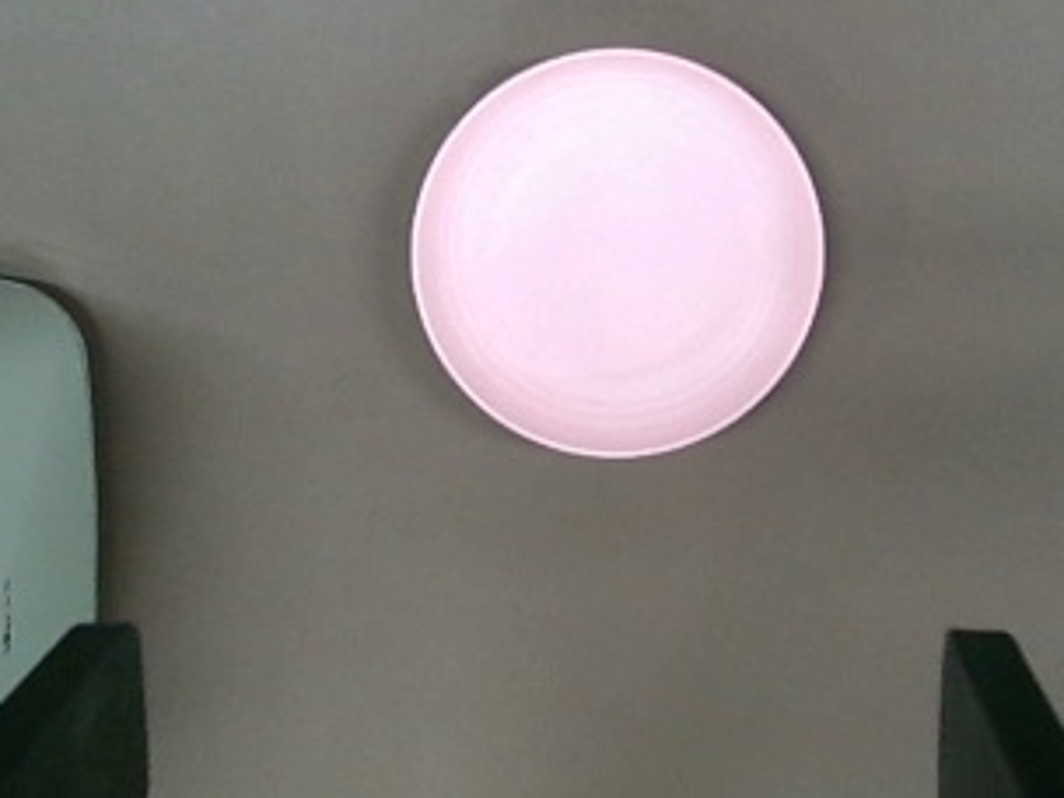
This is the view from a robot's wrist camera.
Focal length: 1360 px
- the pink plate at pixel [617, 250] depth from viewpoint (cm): 67.5
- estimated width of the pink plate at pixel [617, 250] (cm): 20.0
